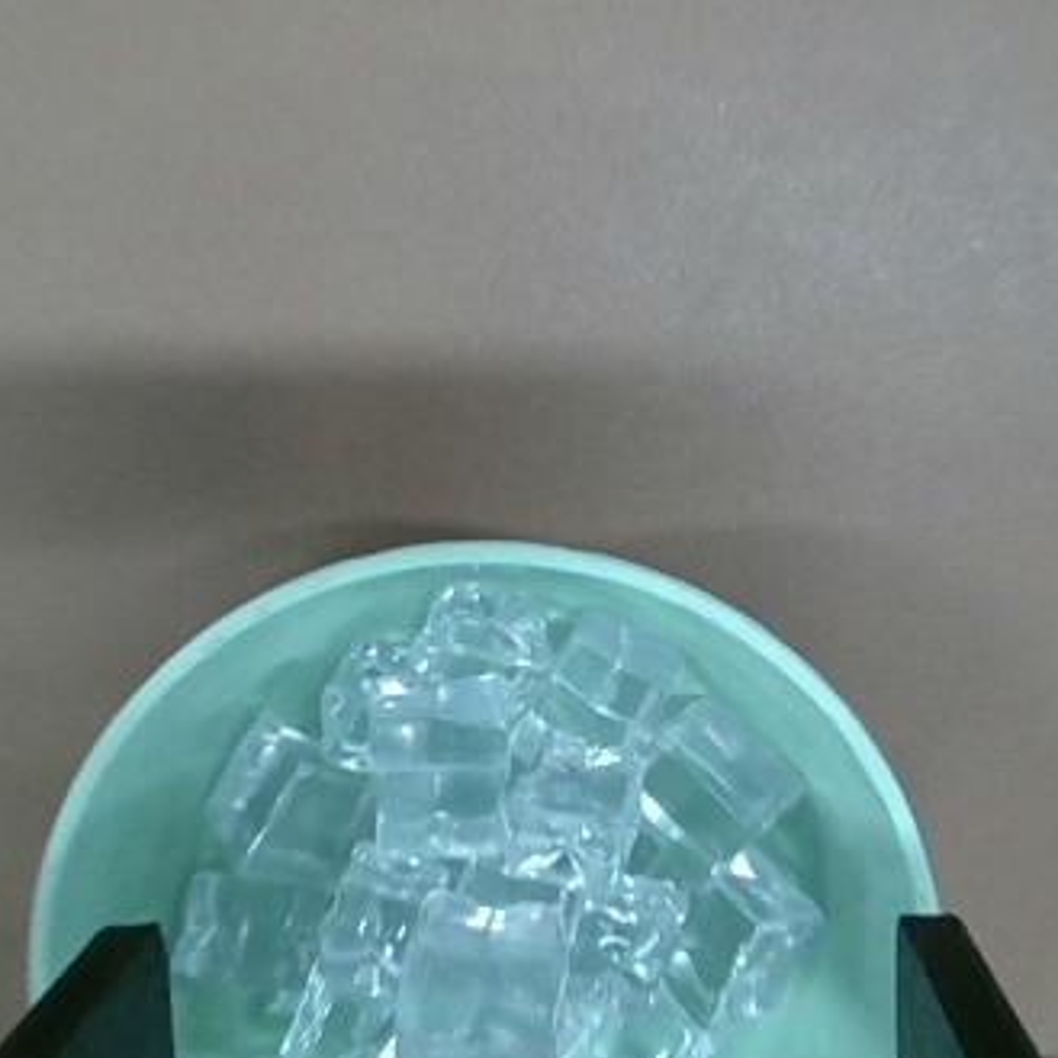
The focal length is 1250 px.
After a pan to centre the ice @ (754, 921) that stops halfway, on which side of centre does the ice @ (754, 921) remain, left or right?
right

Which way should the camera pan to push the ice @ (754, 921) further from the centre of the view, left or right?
left

